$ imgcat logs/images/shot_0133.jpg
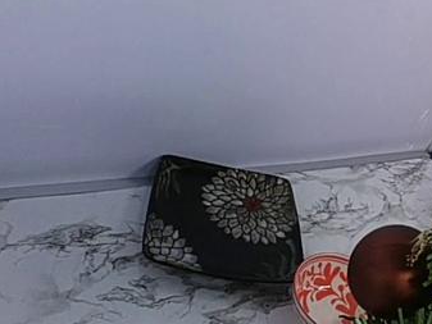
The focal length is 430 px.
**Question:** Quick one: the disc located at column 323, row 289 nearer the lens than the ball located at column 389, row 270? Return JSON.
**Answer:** {"answer": false}

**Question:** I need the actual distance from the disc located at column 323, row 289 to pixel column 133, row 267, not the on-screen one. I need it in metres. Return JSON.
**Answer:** {"answer_m": 0.221}

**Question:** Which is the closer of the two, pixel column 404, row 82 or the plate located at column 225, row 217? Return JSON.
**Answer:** {"answer": "plate located at column 225, row 217"}

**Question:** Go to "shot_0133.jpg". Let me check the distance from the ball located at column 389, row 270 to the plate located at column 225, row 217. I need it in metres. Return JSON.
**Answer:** {"answer_m": 0.389}

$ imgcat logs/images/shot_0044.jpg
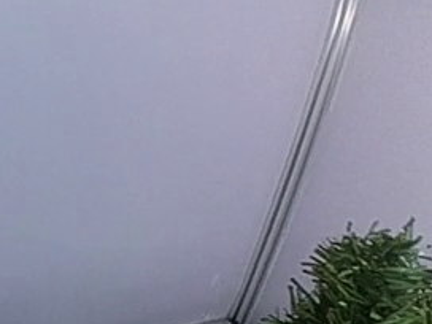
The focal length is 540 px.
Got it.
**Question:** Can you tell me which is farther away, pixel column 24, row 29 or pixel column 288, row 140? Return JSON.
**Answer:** {"answer": "pixel column 288, row 140"}

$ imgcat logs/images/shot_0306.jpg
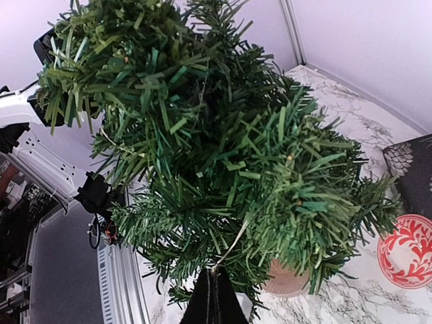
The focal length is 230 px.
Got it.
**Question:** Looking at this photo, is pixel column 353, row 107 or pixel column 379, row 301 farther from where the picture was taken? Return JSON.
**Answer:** {"answer": "pixel column 353, row 107"}

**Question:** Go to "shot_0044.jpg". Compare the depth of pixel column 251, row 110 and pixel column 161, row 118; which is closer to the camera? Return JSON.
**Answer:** {"answer": "pixel column 161, row 118"}

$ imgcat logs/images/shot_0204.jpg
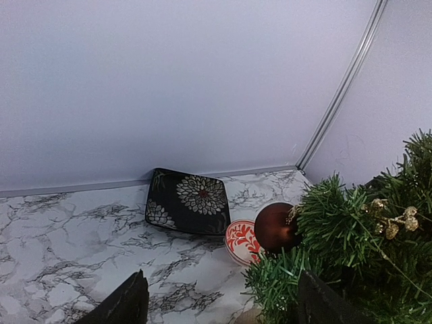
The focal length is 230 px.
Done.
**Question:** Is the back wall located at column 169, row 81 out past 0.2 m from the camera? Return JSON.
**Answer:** {"answer": true}

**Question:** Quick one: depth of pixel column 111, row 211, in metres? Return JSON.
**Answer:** {"answer_m": 0.455}

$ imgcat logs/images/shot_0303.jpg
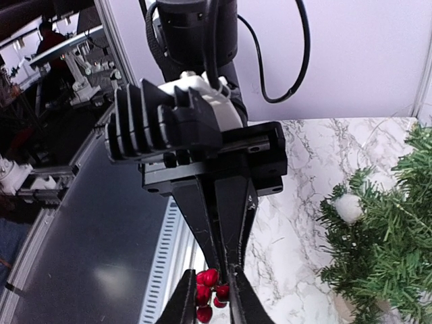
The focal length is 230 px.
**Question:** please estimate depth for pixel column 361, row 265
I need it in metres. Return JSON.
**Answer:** {"answer_m": 0.198}

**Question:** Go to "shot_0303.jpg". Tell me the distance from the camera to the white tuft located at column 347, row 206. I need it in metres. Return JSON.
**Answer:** {"answer_m": 0.222}

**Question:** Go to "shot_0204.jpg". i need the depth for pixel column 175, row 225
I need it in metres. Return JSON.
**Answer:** {"answer_m": 0.473}

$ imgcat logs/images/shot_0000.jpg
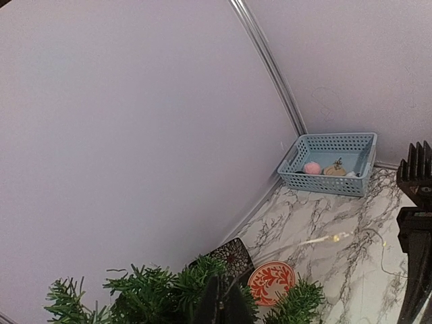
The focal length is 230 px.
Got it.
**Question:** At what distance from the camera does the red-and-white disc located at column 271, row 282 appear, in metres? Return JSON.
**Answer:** {"answer_m": 0.496}

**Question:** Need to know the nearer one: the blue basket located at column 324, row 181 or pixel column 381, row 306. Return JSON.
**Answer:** {"answer": "pixel column 381, row 306"}

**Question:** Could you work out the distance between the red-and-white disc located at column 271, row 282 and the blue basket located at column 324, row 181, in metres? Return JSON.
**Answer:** {"answer_m": 0.323}

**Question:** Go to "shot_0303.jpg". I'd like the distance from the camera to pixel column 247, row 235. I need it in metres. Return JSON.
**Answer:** {"answer_m": 0.159}

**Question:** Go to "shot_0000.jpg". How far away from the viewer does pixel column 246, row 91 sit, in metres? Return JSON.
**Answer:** {"answer_m": 0.708}

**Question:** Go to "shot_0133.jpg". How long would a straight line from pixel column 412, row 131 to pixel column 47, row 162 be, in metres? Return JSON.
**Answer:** {"answer_m": 0.683}

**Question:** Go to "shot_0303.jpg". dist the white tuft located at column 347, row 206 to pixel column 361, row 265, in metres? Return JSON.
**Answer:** {"answer_m": 0.070}

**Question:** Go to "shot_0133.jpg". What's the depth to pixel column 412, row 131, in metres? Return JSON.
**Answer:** {"answer_m": 0.817}

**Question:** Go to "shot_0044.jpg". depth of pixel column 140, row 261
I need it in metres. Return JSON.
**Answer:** {"answer_m": 0.819}

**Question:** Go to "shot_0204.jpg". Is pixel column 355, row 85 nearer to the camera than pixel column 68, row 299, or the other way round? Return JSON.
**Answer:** {"answer": "pixel column 68, row 299"}

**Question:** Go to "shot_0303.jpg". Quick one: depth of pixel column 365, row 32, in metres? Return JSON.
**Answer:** {"answer_m": 0.510}

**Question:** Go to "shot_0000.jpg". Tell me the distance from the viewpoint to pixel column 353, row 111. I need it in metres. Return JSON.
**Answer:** {"answer_m": 0.630}

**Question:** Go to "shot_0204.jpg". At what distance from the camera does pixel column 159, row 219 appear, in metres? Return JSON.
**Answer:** {"answer_m": 0.470}

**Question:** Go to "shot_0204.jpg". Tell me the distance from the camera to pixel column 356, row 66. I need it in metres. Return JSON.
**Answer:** {"answer_m": 0.692}

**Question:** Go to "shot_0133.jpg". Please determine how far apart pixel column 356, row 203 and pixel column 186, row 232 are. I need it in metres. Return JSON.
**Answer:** {"answer_m": 0.294}

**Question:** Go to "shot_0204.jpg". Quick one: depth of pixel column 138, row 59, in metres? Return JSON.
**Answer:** {"answer_m": 0.393}

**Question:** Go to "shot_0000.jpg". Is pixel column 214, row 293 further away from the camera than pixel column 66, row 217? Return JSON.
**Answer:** {"answer": false}

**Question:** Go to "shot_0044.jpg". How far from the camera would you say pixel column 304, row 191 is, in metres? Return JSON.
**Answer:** {"answer_m": 1.019}

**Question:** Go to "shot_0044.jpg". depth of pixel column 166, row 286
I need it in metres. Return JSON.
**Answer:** {"answer_m": 0.887}

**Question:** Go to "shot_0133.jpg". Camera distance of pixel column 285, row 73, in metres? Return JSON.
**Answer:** {"answer_m": 0.599}

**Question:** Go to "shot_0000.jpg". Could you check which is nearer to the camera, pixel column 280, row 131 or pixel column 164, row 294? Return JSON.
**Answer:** {"answer": "pixel column 164, row 294"}

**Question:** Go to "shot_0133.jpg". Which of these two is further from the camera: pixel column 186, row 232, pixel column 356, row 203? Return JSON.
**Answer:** {"answer": "pixel column 356, row 203"}

